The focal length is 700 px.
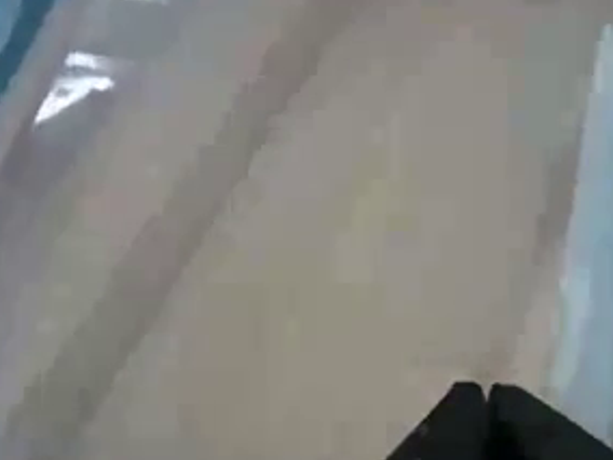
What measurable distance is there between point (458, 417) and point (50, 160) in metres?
0.11

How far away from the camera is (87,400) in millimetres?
131

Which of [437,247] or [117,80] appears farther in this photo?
[117,80]

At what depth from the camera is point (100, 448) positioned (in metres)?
0.13

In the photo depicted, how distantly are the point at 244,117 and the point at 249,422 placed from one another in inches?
2.55

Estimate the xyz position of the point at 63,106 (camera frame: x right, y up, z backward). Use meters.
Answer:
(-0.051, 0.026, -0.165)

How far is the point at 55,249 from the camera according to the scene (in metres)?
0.15

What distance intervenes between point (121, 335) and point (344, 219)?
0.153ft

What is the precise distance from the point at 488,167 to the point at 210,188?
0.06 meters

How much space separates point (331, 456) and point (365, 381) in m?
0.01

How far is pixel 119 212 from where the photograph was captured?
0.15 meters

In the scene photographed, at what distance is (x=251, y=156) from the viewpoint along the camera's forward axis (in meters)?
0.15

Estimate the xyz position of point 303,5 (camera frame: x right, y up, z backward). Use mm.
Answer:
(0, 50, -163)

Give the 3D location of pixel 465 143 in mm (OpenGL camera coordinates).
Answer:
(32, 17, -139)

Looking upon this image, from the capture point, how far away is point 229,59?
0.528ft

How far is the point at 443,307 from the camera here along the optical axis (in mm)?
123

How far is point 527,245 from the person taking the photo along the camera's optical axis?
0.12 metres

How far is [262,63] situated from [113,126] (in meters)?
0.03

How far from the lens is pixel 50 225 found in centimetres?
15.1

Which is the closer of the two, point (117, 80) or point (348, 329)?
point (348, 329)
